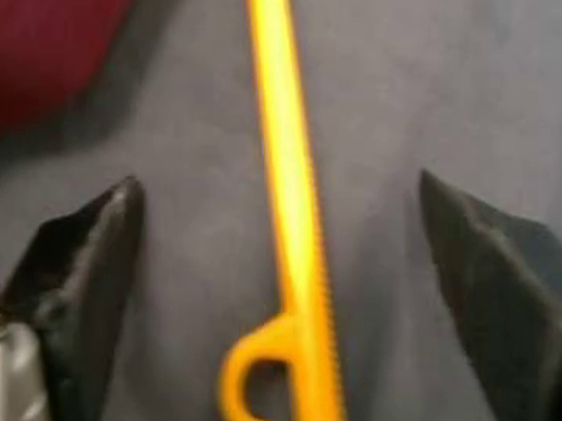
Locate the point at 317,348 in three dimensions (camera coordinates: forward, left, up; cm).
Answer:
(13.7, -1.0, -2.8)

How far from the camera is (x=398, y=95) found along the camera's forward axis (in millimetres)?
169

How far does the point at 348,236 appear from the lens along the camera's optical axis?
155 millimetres

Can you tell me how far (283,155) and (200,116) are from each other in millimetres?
27

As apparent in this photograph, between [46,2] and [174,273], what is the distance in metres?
0.062

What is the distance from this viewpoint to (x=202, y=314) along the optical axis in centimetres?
14.1

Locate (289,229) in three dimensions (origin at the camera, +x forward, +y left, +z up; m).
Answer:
(0.142, -0.002, -0.004)

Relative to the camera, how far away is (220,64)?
0.512 ft

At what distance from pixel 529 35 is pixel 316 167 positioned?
0.090 meters

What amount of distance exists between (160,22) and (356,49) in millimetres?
64

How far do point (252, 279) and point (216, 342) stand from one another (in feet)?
0.055

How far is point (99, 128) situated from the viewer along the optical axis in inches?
5.65

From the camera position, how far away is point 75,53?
0.129 meters

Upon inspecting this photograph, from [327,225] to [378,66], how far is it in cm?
4.5

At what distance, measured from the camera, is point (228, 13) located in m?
0.159

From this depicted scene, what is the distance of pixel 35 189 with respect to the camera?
0.135m

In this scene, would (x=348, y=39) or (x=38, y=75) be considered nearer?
(x=38, y=75)

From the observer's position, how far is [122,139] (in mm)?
145

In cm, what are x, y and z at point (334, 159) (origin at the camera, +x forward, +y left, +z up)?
(15.9, -1.6, 1.2)

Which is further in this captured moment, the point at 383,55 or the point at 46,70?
the point at 383,55
